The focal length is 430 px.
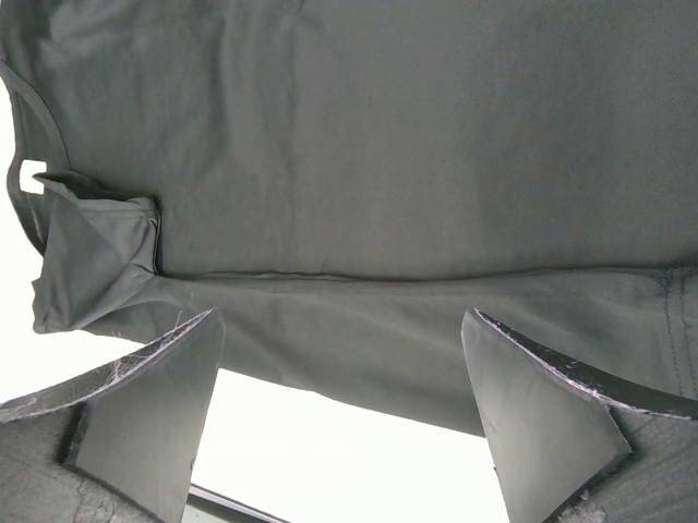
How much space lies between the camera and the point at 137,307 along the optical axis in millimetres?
396

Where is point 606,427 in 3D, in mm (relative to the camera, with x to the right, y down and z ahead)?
(42, 27, 68)

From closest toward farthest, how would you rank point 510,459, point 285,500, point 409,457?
point 510,459 → point 409,457 → point 285,500

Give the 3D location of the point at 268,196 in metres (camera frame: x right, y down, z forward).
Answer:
(-0.055, -0.047, 0.302)

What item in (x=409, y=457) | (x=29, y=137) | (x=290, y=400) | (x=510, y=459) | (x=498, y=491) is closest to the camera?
(x=510, y=459)

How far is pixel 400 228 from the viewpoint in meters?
0.265

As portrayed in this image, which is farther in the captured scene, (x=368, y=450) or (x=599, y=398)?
(x=368, y=450)

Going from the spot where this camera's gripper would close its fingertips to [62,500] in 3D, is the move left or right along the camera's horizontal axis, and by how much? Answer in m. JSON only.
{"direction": "left", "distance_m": 0.044}

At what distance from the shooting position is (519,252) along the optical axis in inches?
9.36

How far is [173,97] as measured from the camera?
0.320m

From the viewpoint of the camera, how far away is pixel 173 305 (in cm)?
37.3

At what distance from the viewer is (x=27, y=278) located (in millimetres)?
469

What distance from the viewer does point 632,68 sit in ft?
0.648

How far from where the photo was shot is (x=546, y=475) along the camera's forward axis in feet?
0.291

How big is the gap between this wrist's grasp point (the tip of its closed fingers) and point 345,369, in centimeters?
16.9

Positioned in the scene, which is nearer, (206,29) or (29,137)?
(206,29)

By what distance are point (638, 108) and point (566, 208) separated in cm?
5.5

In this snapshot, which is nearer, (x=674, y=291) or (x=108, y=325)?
(x=674, y=291)

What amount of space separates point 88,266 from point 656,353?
0.454m

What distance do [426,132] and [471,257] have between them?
7.7cm

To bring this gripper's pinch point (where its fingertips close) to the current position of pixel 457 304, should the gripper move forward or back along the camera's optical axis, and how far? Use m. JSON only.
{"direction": "forward", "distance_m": 0.111}

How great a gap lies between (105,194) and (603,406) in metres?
0.398

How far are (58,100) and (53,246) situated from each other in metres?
0.142

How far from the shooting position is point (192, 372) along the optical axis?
0.396ft

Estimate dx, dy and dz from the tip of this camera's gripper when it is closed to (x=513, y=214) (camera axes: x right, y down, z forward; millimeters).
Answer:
(94, -47, 86)

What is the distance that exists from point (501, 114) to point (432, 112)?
0.038 metres

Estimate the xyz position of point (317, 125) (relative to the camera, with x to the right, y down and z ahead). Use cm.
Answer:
(-1.9, -8.8, 27.4)
